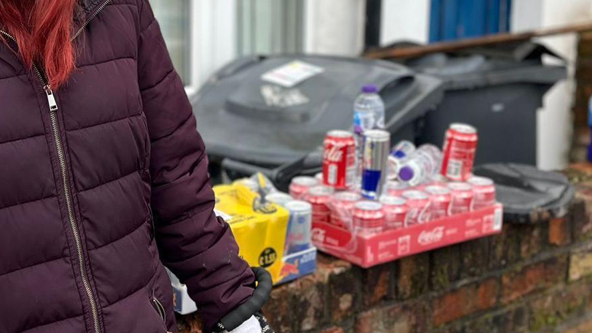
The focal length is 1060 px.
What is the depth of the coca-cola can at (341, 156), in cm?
303.7
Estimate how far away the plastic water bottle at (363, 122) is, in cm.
334.2
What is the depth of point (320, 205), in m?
2.941
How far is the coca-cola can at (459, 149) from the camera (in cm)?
322.3
